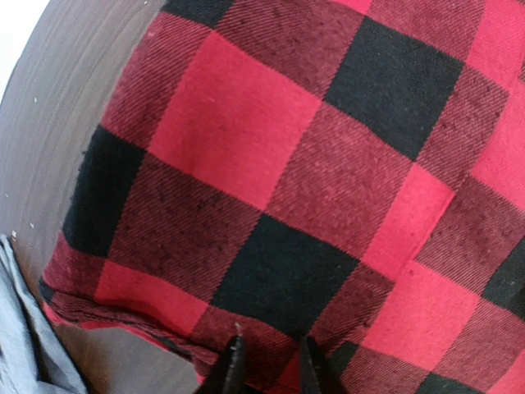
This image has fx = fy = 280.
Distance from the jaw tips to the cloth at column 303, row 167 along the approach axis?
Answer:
15 mm
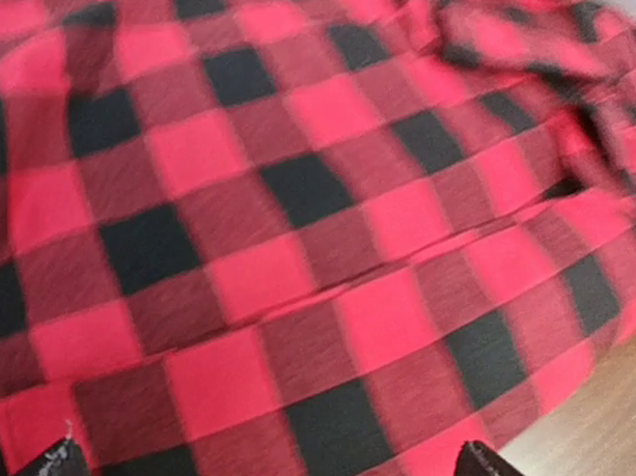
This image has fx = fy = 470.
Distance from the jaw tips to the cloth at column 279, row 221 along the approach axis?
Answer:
137 mm
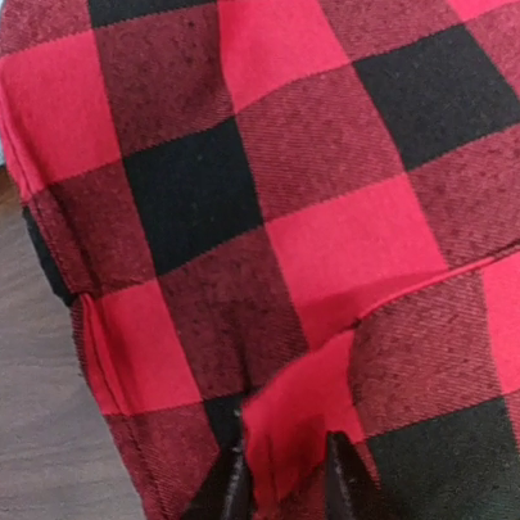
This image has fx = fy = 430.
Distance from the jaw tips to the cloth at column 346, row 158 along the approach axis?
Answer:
49 mm
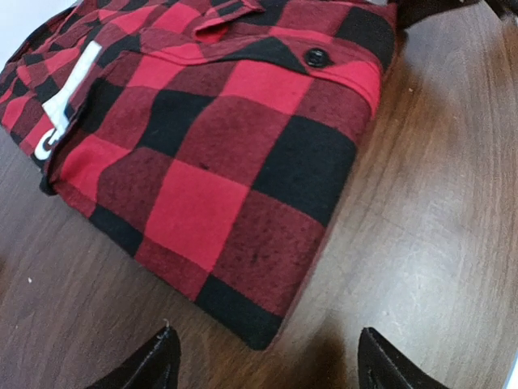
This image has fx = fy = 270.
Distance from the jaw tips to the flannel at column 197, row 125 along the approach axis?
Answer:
60 mm
